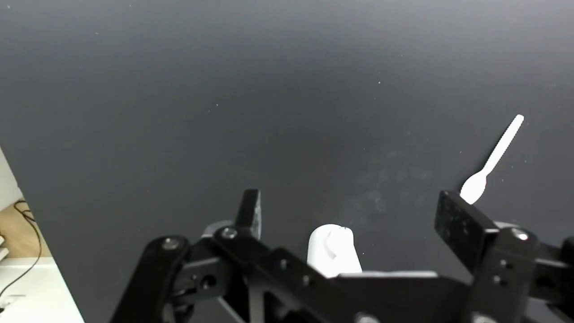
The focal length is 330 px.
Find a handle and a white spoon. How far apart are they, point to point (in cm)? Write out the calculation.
Handle: pixel (511, 131), depth ≈ 45.7 cm
White spoon: pixel (475, 184), depth ≈ 48.8 cm
Gap across the image ≈ 8.2 cm
Depth gap = 48.8 - 45.7 = 3.1 cm
Straight-line distance = √(gap across the image² + depth gap²) = √(8.2² + 3.1²) = 8.8 cm
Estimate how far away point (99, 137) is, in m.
0.498
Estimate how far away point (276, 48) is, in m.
0.432
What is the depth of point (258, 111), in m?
0.467
